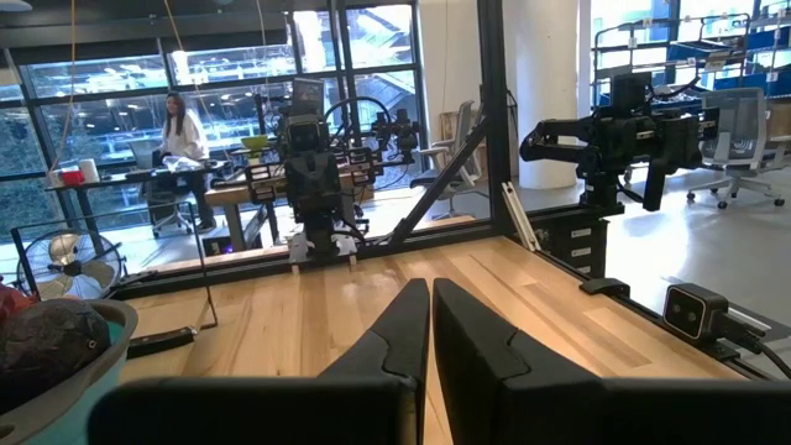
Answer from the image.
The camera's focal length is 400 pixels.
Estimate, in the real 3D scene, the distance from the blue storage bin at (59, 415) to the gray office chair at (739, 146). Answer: I get 4612 mm.
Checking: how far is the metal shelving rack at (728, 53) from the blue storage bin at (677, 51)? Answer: 411 mm or so.
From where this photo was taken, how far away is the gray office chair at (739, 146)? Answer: About 3465 mm.
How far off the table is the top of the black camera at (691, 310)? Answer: It reaches 57 mm.
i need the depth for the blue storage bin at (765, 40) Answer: Its depth is about 3679 mm.
